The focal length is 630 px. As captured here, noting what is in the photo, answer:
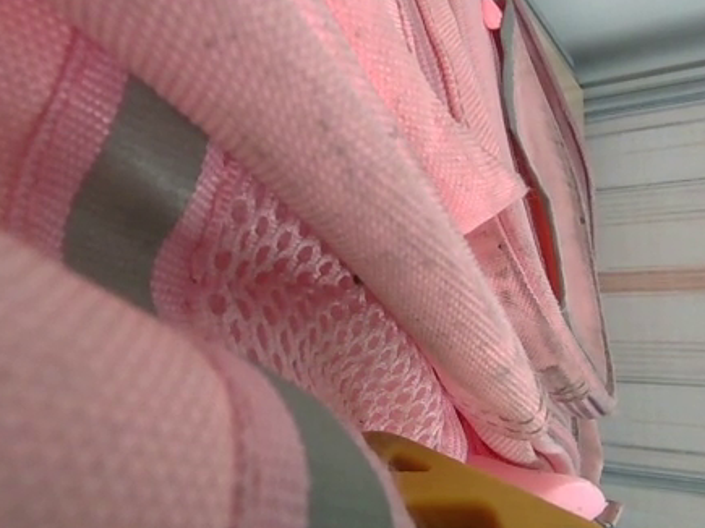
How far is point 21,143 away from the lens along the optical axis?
70mm

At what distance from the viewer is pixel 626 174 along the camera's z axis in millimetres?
794

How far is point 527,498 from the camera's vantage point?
7.3cm

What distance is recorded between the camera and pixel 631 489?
74.0 centimetres

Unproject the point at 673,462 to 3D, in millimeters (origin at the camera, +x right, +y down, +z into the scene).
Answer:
(360, 222, 721)

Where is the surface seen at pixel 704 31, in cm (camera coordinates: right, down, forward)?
(42.8, -28.3, 75.8)

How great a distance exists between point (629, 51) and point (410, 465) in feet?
2.812

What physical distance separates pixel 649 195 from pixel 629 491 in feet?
1.151

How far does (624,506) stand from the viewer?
741 mm

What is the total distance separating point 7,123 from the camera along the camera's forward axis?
69 mm

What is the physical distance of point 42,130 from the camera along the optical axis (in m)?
0.070

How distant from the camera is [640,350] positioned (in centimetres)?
75.7

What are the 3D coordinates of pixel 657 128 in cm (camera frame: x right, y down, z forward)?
(37.8, -16.8, 78.0)

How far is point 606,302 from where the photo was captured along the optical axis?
78.5cm
